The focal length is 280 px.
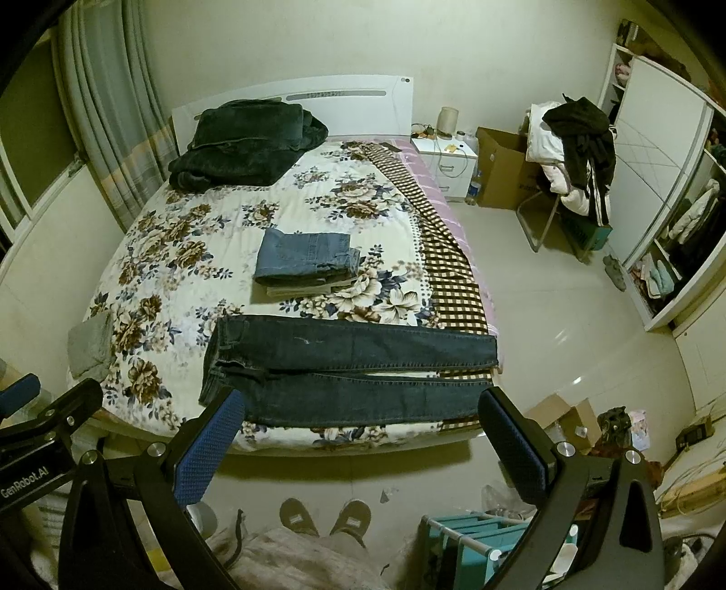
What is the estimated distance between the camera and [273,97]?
146.4 cm

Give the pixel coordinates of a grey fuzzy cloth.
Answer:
(90, 343)

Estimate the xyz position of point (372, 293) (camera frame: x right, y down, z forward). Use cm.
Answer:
(3.5, -4.7, 91.1)

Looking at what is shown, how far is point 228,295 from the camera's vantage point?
2.990ft

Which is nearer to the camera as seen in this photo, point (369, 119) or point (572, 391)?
point (572, 391)

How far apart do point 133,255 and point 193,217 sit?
0.37 meters

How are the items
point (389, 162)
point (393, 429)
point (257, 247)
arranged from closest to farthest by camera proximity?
point (393, 429), point (257, 247), point (389, 162)

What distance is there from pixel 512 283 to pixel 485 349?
3.416 ft

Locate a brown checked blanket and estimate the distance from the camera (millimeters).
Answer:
(449, 272), 949 millimeters

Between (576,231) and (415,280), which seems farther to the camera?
(576,231)

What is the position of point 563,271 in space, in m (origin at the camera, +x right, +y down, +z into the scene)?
(1.509, -0.272, 1.689)

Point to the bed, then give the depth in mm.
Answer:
(181, 254), 1014 mm

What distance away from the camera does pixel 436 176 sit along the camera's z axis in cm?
180.2

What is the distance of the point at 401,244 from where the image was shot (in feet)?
3.38

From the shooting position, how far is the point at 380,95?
60.46 inches

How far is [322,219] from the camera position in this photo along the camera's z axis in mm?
1128

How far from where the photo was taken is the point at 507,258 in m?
1.73

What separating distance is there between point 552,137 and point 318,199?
1546 mm

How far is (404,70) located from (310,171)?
3.557 ft

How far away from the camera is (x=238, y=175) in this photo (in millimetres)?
1259

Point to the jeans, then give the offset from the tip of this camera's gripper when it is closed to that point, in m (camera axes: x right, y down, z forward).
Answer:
(349, 367), offset (-0.036, 0.132, 0.647)
